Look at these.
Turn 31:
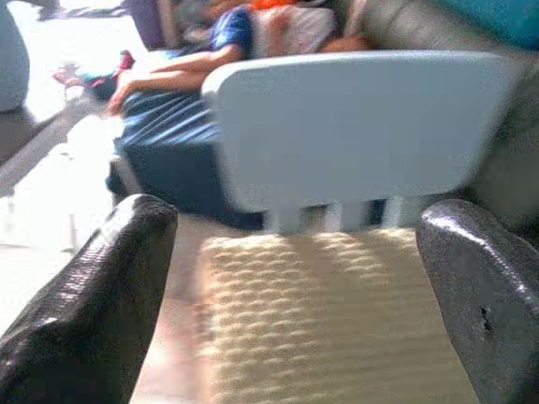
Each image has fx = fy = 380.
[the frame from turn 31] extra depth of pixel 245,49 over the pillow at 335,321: 29 inches
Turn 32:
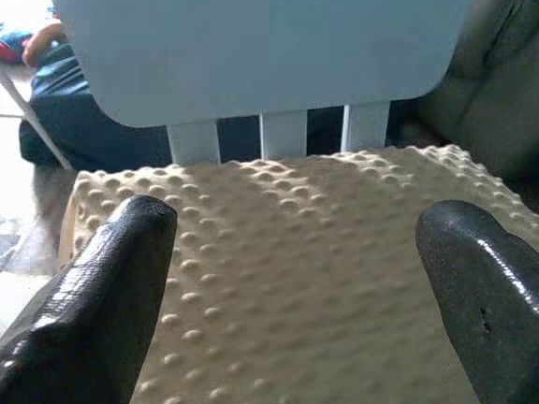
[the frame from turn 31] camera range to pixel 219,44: 45 inches
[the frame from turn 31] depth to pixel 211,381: 16 inches
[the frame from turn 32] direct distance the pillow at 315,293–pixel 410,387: 3 inches
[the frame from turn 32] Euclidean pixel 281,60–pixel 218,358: 9 inches
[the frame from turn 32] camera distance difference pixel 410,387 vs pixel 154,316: 5 inches
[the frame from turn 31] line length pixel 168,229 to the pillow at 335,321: 15 inches
